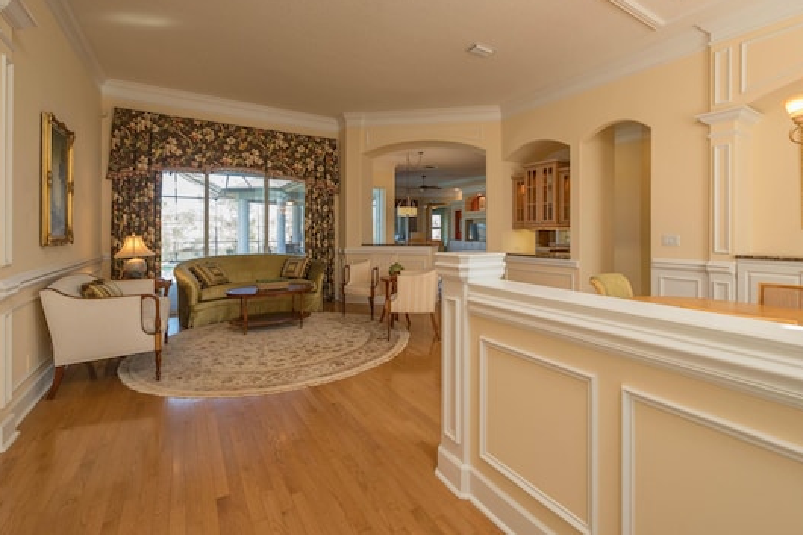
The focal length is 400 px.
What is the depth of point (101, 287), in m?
3.27
